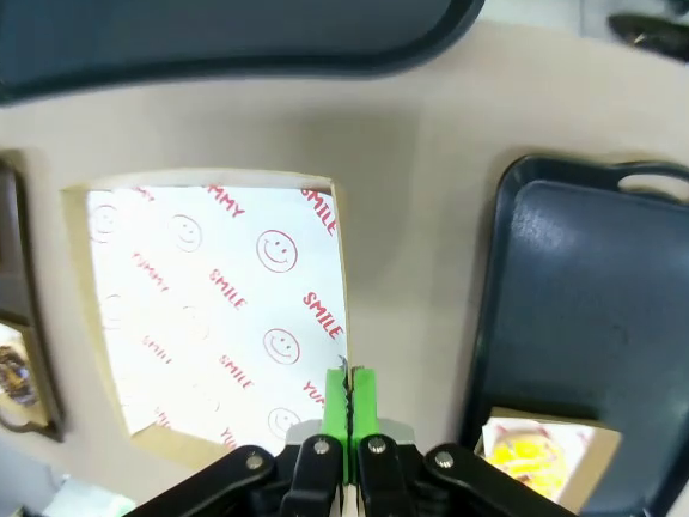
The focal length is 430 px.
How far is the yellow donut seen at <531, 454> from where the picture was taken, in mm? 325
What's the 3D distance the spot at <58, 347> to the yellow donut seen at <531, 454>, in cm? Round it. 54
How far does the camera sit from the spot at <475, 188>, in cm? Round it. 32
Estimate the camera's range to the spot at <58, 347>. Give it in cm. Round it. 45
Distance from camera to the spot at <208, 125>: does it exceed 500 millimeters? no
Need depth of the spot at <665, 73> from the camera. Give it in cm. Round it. 26
